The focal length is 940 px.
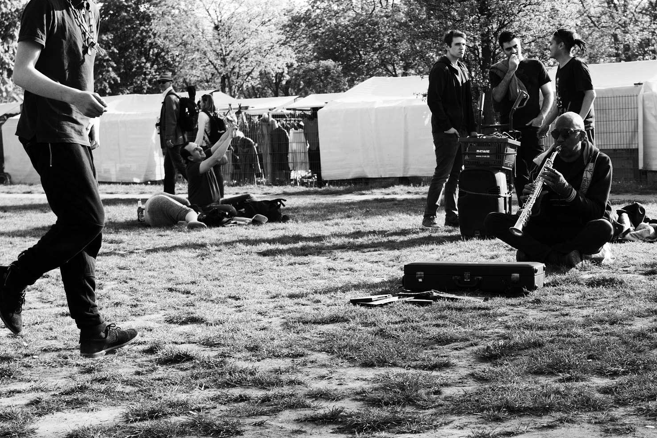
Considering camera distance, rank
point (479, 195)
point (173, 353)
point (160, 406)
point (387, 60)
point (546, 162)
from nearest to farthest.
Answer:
point (160, 406)
point (173, 353)
point (546, 162)
point (479, 195)
point (387, 60)

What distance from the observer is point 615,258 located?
812cm

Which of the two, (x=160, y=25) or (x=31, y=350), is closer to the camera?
(x=31, y=350)

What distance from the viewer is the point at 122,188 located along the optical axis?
23.8 metres

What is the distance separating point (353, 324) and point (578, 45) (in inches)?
216

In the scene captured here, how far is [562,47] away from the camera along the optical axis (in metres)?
9.84

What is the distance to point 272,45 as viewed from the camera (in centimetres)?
5924

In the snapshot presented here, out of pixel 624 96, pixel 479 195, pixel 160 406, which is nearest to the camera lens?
pixel 160 406

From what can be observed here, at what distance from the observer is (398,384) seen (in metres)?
4.18

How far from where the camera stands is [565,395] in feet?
13.0

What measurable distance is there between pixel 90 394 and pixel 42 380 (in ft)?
1.40

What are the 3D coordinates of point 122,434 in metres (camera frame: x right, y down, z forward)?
(-0.78, 0.82, 3.56)

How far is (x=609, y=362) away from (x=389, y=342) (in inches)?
45.3

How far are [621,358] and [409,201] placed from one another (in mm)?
11794

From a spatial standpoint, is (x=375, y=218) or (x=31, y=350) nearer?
(x=31, y=350)

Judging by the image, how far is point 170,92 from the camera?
1434 cm

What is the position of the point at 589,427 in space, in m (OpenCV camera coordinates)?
(0.97, 0.77, 3.54)

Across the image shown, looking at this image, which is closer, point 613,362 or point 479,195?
point 613,362

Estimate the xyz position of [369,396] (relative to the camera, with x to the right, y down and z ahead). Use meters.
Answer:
(0.17, 0.76, 4.04)

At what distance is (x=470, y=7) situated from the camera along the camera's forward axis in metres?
19.9

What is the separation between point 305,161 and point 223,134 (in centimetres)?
1135

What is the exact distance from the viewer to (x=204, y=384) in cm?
431

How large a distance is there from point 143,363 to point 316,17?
5895 centimetres
